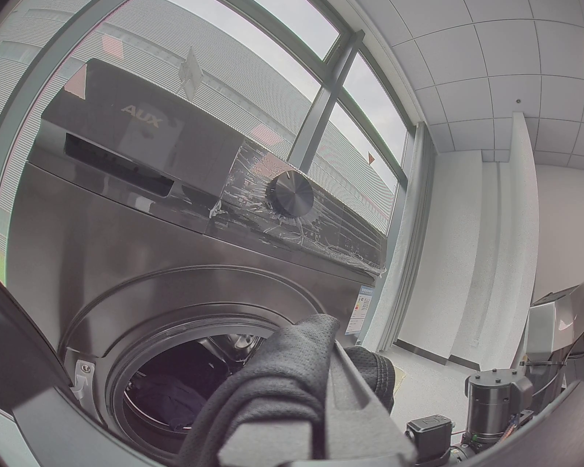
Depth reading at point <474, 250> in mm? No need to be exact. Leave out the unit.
1592

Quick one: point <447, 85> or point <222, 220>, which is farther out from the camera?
point <447, 85>

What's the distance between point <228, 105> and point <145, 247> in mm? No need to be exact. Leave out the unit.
1019

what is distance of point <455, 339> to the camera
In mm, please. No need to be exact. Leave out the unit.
1536

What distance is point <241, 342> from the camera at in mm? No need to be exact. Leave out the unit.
566

